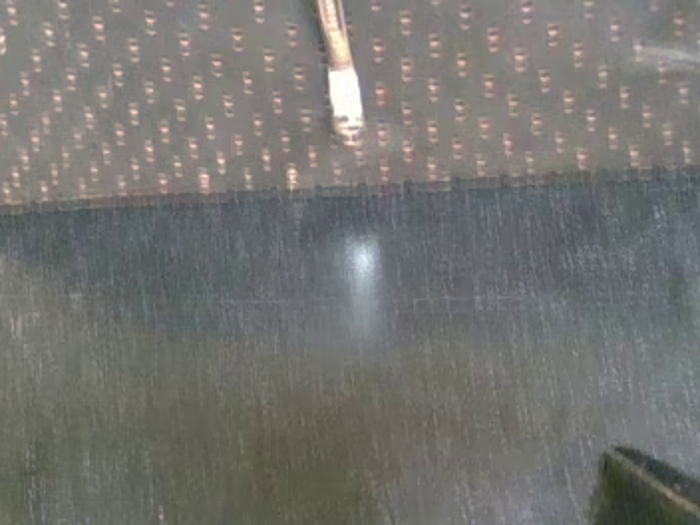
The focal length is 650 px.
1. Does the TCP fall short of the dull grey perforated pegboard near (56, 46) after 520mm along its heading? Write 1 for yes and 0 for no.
0
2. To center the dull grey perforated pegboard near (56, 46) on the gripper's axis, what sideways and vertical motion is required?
11.9cm to the left, 2.6cm up.
